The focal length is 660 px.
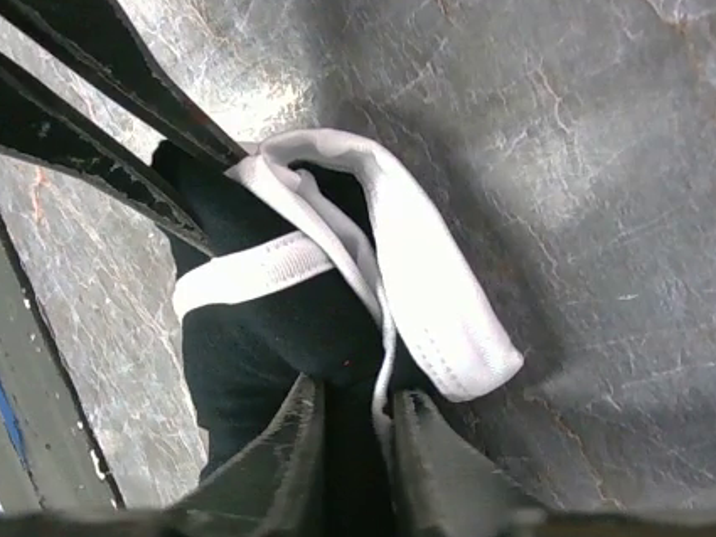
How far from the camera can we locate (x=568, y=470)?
13.9 centimetres

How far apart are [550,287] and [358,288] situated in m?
0.038

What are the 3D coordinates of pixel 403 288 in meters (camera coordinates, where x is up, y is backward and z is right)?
(-0.004, -0.126, 0.009)

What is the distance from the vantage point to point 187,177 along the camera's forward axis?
13.1 centimetres

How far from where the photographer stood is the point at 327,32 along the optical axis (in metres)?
0.146

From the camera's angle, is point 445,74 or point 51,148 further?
point 445,74

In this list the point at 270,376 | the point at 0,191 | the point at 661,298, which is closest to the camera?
the point at 661,298

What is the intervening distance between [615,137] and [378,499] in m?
0.081

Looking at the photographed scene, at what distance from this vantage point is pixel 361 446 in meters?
0.130

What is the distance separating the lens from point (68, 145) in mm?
110

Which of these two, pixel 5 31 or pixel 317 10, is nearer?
pixel 317 10

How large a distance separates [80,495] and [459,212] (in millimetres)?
233

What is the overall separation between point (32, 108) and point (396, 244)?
0.065 m

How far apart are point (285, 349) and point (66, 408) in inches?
7.00

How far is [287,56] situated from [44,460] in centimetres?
23.2

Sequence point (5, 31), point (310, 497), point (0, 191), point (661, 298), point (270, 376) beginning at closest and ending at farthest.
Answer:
point (310, 497)
point (661, 298)
point (270, 376)
point (5, 31)
point (0, 191)

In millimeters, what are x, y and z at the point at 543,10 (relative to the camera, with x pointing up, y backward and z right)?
(45, -117, 33)

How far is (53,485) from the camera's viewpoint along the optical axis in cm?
29.6

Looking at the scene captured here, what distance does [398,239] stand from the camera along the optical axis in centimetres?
12.7

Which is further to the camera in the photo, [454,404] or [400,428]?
[454,404]

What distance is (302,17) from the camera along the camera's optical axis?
0.149m

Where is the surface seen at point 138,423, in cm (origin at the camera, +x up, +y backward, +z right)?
(-5.7, -24.0, -8.0)

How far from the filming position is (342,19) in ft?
0.468
